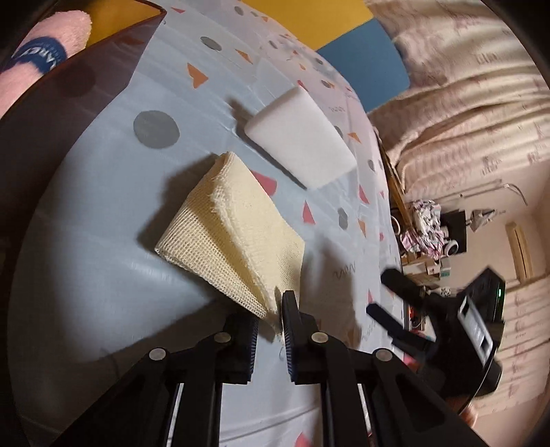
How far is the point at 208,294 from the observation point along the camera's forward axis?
10.4cm

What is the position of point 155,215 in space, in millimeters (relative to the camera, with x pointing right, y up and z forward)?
(-55, 12, 92)

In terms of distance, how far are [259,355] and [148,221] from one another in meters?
0.100

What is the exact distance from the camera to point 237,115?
6.15 inches

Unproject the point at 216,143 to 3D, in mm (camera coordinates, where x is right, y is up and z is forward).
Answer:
(-37, 66, 132)

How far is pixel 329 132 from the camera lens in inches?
5.77

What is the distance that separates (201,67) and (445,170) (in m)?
1.500

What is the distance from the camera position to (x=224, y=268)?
0.093m

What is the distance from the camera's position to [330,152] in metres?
0.164

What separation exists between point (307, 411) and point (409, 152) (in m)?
1.251

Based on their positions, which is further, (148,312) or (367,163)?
(367,163)

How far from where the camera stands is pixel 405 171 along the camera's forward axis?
3.471ft

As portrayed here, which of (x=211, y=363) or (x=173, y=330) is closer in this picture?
(x=211, y=363)

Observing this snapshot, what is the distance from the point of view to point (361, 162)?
1.241 feet

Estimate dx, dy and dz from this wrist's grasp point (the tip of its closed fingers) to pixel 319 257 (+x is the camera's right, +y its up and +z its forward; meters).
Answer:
(0.048, 0.018, 0.072)

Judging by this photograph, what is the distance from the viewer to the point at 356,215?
0.317 meters

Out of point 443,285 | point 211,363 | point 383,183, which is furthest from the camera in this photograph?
point 443,285

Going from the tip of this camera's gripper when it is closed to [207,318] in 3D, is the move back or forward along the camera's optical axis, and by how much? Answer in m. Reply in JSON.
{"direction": "back", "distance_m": 0.031}

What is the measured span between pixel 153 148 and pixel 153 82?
60 millimetres

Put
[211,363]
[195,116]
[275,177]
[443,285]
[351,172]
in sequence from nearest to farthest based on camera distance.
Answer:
[211,363] < [195,116] < [275,177] < [351,172] < [443,285]

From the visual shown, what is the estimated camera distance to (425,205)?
4.619 feet

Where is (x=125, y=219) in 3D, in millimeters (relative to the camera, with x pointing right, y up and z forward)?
(-65, 9, 79)

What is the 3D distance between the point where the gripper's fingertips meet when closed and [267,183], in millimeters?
88

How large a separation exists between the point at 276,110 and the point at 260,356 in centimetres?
16.6

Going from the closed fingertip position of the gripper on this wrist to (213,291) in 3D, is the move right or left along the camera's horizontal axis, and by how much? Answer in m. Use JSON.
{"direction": "left", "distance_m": 0.030}

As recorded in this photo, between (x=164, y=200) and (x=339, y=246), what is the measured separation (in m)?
0.205
